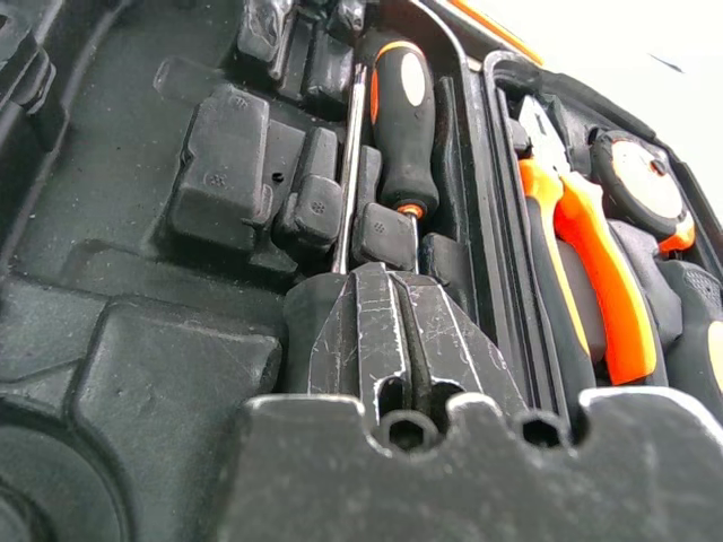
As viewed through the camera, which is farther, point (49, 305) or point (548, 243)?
point (548, 243)

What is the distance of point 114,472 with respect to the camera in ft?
0.24

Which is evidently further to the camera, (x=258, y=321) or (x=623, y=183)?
(x=623, y=183)

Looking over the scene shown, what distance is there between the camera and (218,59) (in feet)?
0.50

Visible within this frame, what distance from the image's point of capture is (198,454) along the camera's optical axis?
0.08m

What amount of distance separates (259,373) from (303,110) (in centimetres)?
10.4

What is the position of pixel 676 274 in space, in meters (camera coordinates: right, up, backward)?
(0.131, -0.003, -0.180)

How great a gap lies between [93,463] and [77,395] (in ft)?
0.04

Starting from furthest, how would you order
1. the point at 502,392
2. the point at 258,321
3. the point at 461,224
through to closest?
the point at 461,224 → the point at 258,321 → the point at 502,392

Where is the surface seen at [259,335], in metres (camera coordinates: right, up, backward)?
(-0.021, -0.015, -0.098)

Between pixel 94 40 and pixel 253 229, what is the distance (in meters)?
0.08

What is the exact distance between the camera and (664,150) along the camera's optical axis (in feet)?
0.78

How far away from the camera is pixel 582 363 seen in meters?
0.13

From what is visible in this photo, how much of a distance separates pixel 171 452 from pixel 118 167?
0.08 meters

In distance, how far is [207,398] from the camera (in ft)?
0.28

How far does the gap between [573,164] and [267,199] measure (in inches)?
5.83

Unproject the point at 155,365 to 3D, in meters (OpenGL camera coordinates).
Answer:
(-0.038, -0.019, -0.085)

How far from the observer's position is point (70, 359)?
0.09m

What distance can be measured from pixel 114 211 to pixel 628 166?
0.700ft

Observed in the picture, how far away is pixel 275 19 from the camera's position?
153 mm

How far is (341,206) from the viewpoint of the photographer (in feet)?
0.40

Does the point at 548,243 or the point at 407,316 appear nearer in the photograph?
the point at 407,316

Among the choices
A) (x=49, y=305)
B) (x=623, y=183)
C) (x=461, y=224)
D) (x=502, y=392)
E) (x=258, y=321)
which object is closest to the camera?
(x=502, y=392)
